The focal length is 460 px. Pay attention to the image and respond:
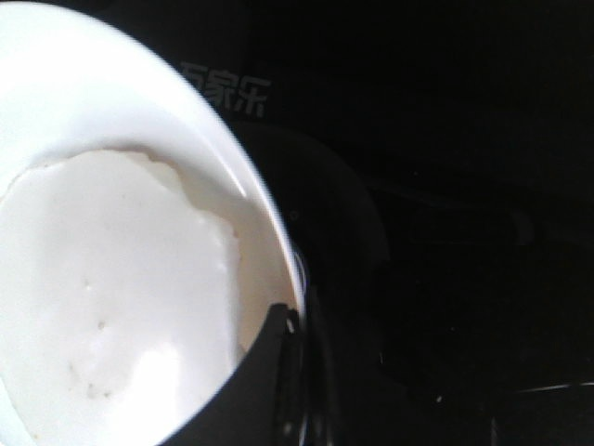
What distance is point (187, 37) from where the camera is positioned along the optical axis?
7.92 inches

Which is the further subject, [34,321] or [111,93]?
[34,321]

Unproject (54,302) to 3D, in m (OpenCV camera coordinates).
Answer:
(-0.074, 0.028, 0.143)

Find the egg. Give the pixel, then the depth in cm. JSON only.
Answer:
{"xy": [112, 280], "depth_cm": 13.6}

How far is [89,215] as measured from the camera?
0.138 m

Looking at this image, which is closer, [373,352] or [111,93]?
[111,93]

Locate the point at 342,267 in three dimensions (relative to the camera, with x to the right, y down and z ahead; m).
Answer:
(0.018, 0.021, 0.171)

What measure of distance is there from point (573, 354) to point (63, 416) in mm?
160

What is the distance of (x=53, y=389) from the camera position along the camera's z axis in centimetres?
14.3

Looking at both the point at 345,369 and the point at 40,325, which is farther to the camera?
the point at 40,325

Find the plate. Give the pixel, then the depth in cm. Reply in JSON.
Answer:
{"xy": [102, 75], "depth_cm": 12.3}

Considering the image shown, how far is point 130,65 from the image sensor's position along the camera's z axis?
11.7cm

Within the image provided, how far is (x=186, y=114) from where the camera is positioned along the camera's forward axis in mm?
119

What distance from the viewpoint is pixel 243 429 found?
2.46 inches

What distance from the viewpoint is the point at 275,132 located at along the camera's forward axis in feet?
0.599

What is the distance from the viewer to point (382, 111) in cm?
17.0

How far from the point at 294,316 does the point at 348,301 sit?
7.8cm

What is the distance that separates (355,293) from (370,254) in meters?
0.016

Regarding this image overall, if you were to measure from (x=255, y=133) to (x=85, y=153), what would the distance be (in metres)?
0.068
